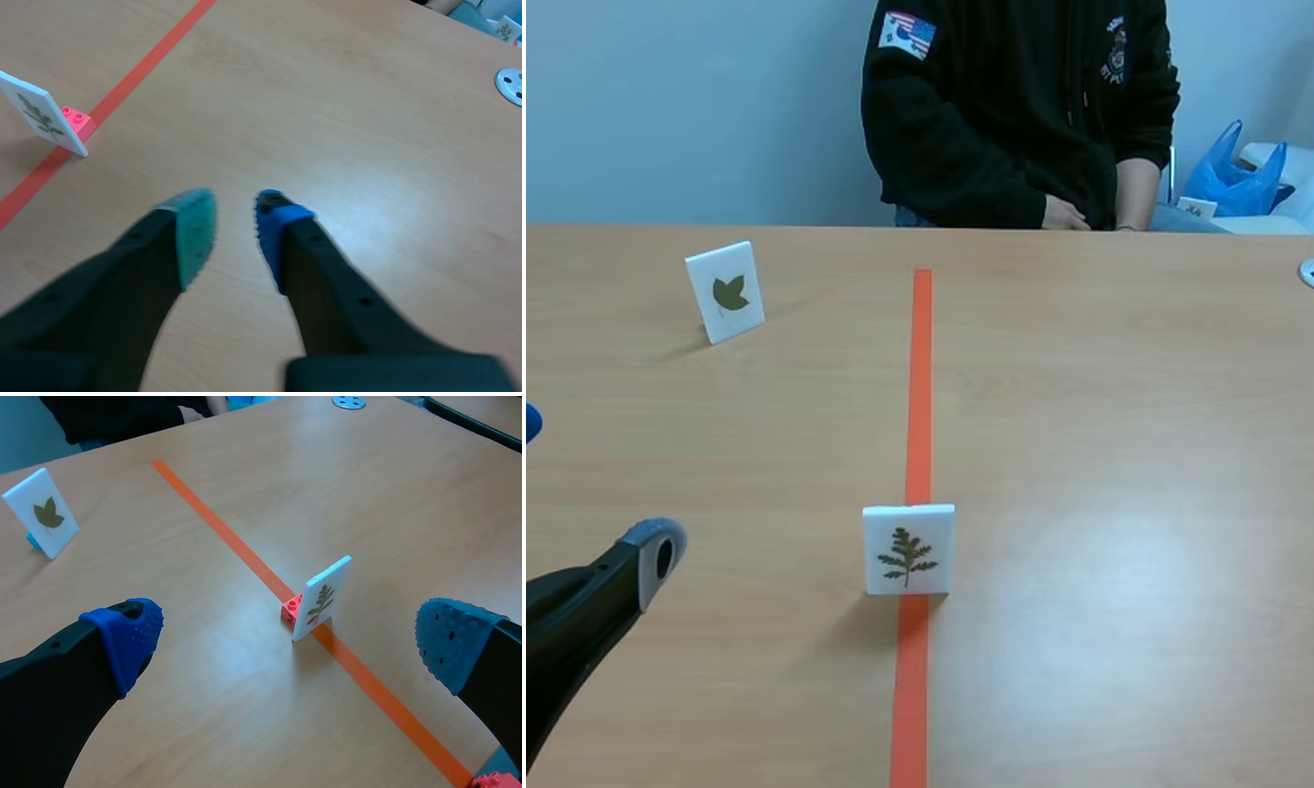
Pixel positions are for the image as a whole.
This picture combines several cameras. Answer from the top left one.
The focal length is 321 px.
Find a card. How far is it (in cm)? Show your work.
Pixel: (36, 113)
Endpoints: (10, 75), (77, 153)
Span in pixels = √((77 - 10)² + (153 - 75)²) = 103 px
Real span ≈ 9.7 cm
Distance = focal length × real span / span in pixels = 321 × 9.7 / 103 = 30.2 cm
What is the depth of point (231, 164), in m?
0.366
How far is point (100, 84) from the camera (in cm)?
38.5
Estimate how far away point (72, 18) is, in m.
0.421
